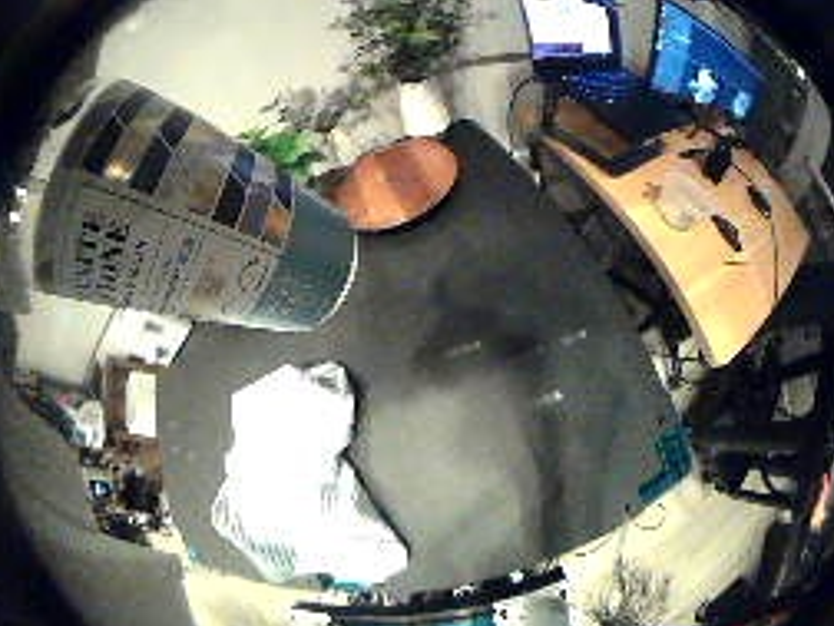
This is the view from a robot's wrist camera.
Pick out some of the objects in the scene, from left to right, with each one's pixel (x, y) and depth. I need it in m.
- green potted plant: [292, 150], 0.322 m
- white plant pot: [342, 144], 0.447 m

